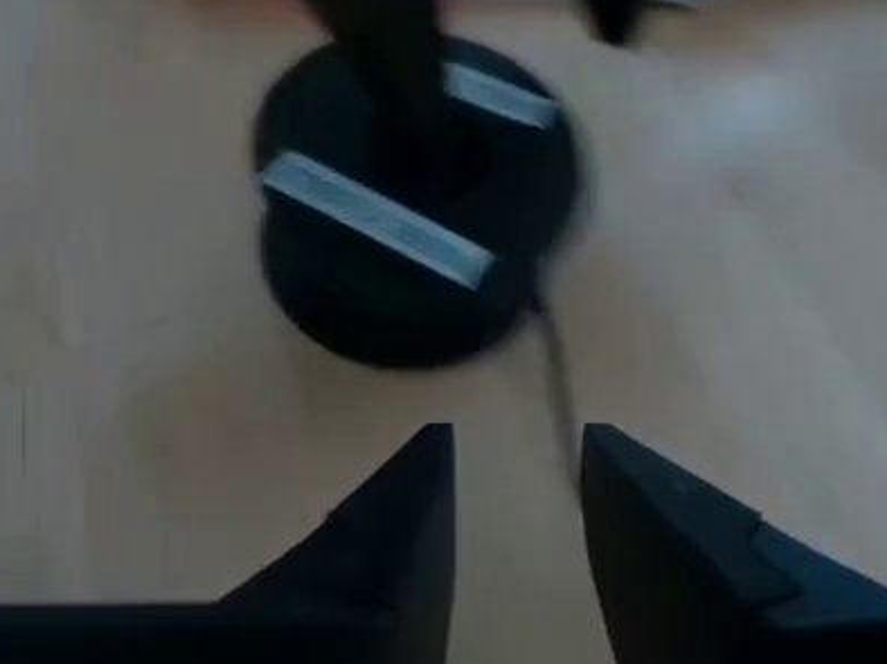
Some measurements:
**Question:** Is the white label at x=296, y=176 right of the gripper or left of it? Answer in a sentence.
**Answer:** Relative to my fingers, the white label at x=296, y=176 is on my left.

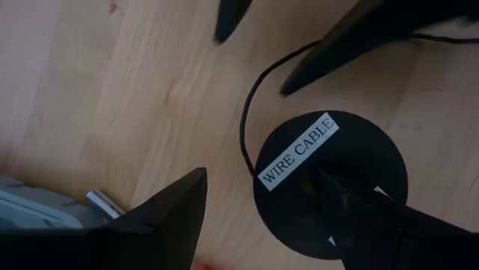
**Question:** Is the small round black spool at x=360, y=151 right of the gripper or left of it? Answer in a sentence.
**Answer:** Relative to my fingers, the small round black spool at x=360, y=151 is on my right.

